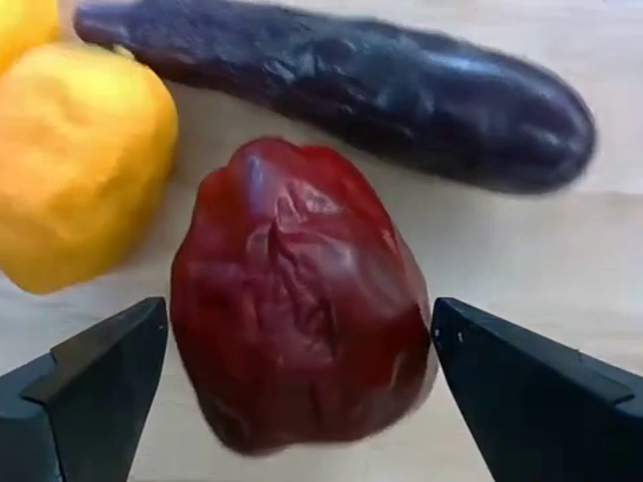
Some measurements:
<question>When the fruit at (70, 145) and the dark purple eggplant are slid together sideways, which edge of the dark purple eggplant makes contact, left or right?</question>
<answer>left</answer>
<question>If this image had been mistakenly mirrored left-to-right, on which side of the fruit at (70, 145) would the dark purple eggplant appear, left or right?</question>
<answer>left</answer>
